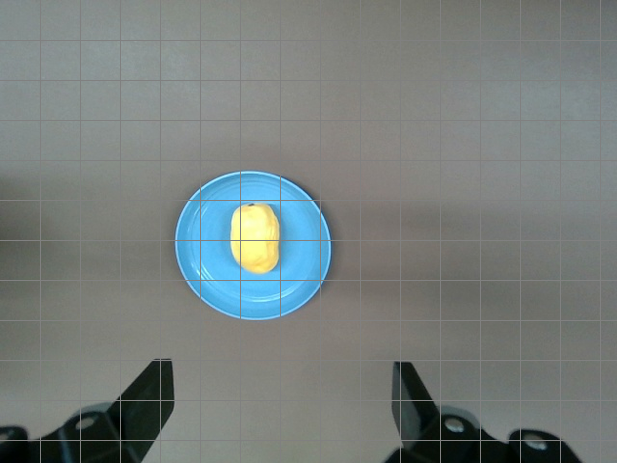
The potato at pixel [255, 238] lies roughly 284 millimeters from the fingertips.
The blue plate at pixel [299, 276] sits 495 millimeters from the camera.
